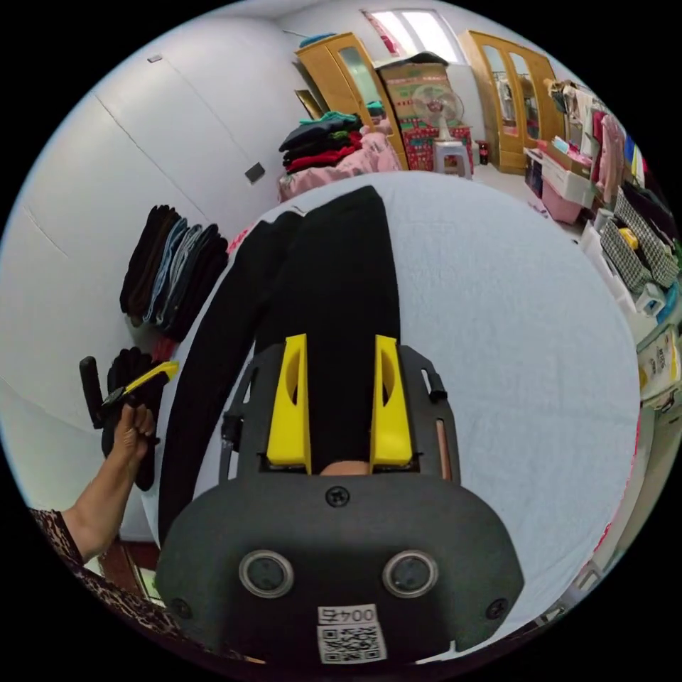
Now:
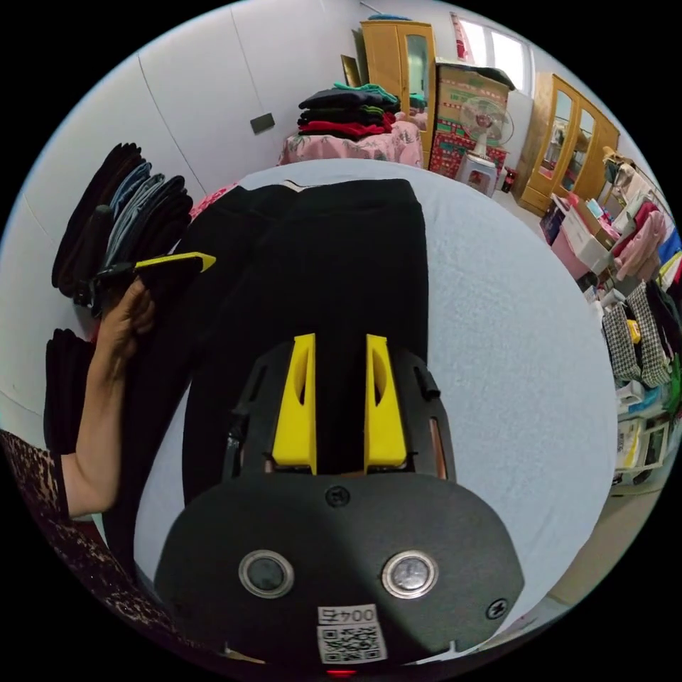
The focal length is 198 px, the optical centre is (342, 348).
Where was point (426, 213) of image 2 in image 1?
[384, 201]
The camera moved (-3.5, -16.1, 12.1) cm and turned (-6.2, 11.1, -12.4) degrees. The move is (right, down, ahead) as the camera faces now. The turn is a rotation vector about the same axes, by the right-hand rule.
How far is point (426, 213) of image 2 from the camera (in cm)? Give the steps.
Same point in image 1: (384, 201)
Lens distortion: too large to triangulate
Depth ≈ 27.7 cm
